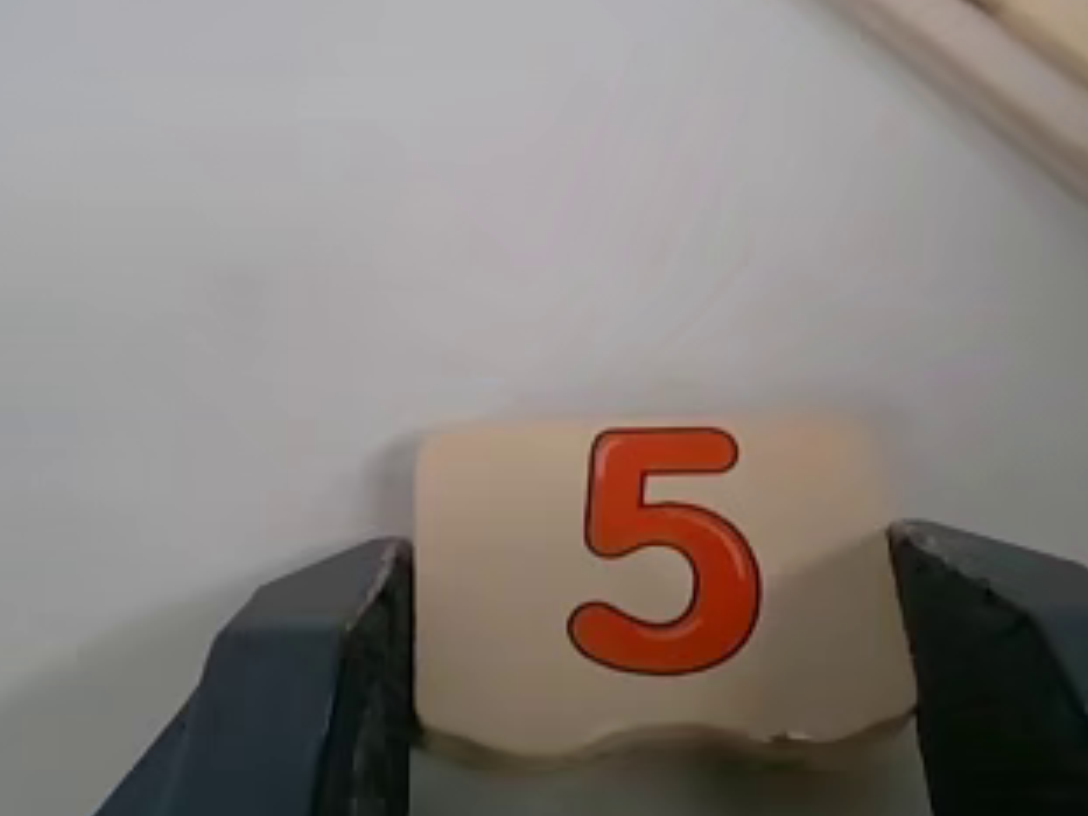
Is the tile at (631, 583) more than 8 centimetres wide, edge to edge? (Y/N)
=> N.
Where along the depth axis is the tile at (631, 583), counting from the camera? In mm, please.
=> It's roughly 99 millimetres from the lens.
